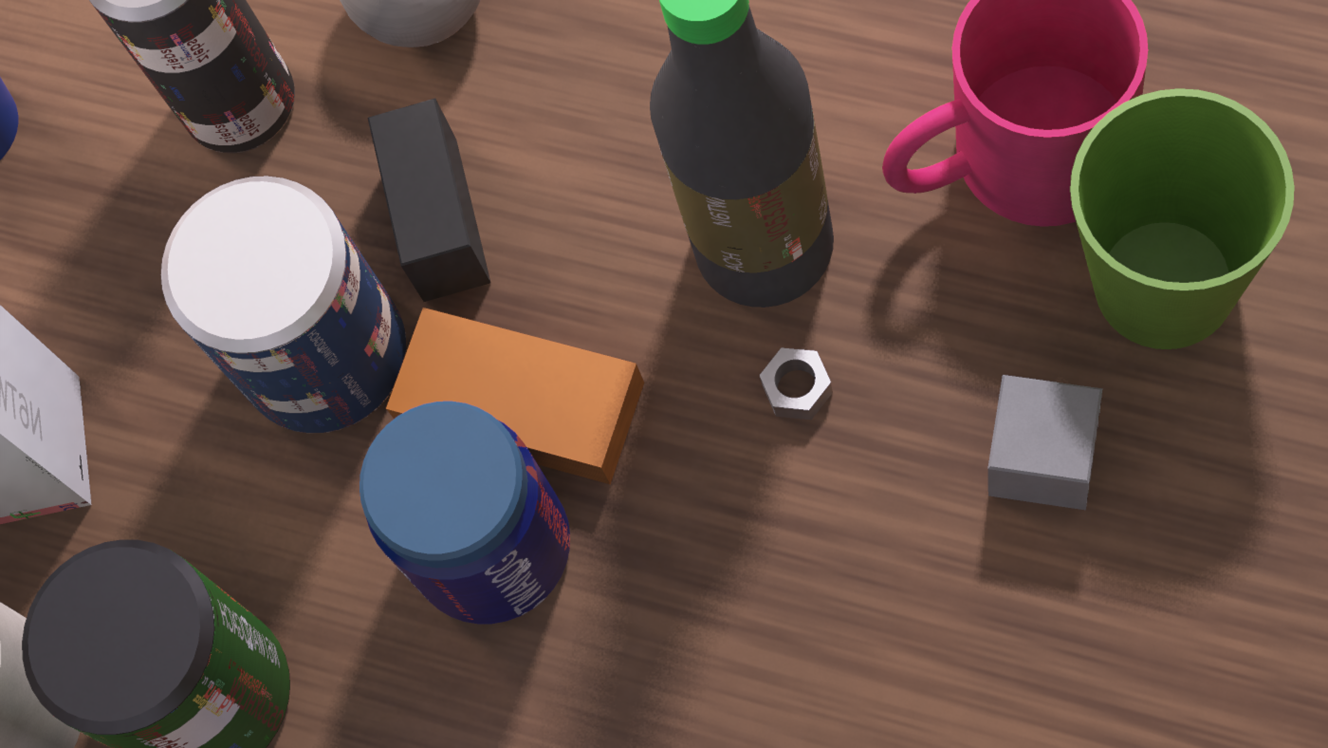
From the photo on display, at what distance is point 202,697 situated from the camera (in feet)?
2.927

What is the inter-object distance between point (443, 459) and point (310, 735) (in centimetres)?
15.0

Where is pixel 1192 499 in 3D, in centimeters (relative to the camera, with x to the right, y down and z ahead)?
(21.2, 5.0, 96.3)

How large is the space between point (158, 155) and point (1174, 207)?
447 millimetres

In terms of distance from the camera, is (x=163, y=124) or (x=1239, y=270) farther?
(x=163, y=124)

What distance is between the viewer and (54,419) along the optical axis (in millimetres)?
1000

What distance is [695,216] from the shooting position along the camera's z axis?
940mm

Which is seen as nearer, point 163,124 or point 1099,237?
point 1099,237

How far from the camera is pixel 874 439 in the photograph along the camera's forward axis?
3.245 ft

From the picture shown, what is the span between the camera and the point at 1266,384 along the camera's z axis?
38.37 inches

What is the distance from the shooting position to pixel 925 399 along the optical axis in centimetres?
99.2

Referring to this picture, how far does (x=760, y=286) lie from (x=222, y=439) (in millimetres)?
240

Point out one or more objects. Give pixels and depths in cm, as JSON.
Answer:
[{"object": "jar", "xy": [465, 512], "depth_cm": 89.7}, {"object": "can", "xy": [284, 304], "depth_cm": 92.3}]

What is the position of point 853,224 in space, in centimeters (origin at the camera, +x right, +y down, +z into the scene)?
(8.1, -6.4, 102.1)

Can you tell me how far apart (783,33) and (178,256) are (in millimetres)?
289

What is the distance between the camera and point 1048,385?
3.102 feet

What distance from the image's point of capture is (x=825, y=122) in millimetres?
1039

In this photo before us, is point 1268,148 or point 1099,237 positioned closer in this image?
point 1268,148
